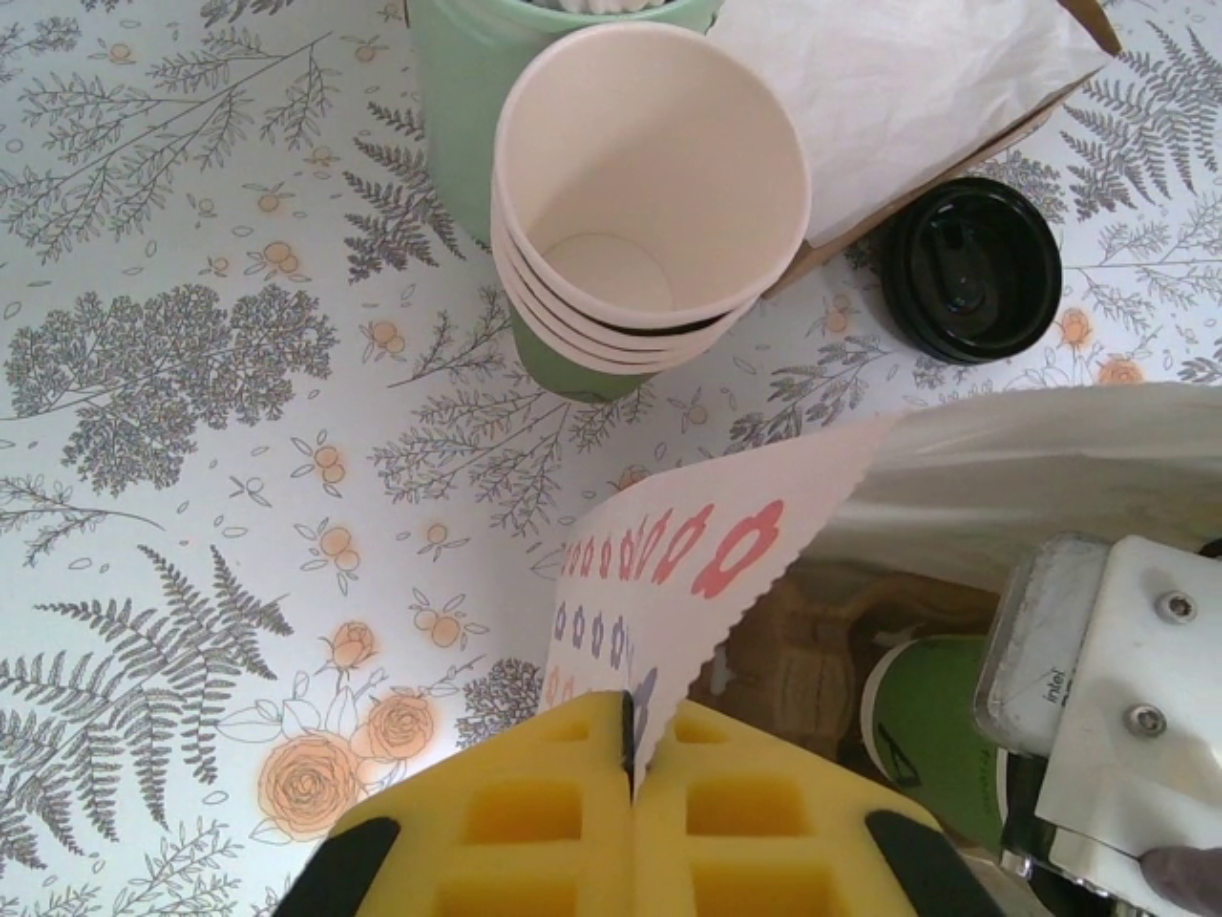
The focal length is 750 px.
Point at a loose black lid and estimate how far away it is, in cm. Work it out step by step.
Location: (969, 268)
Edges: (952, 181), (988, 362)
Size in pixels = √((988 − 952)² + (362 − 181)²) = 185 px
True size ≈ 9.0 cm
Depth = focal length × true size ÷ size in pixels = 750 × 9.0 ÷ 185 = 36.5 cm
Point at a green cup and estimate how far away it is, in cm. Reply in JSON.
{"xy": [934, 734], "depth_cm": 23.8}
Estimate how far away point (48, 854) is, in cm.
28.4
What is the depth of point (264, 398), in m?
0.324
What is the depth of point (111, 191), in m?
0.327
